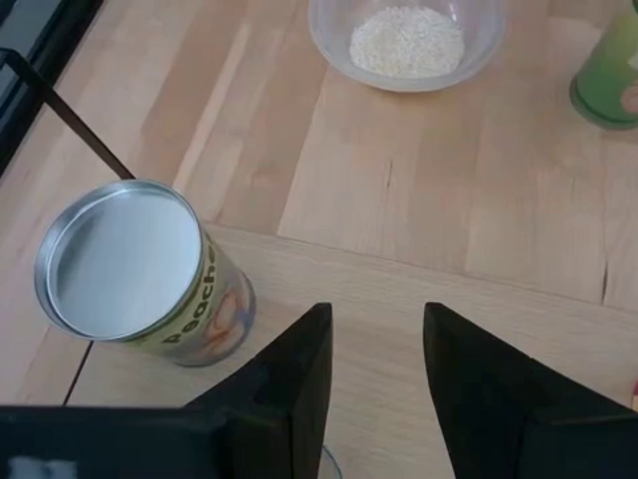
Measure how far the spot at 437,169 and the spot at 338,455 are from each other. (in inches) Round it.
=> 9in
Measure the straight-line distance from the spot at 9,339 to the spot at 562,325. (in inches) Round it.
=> 15in
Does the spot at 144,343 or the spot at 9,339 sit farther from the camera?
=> the spot at 9,339
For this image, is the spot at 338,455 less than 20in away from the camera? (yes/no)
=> yes
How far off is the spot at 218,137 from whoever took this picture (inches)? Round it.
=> 14in
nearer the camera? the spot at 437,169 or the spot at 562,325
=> the spot at 562,325
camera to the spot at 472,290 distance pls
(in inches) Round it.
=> 10in
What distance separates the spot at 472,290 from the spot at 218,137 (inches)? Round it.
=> 9in
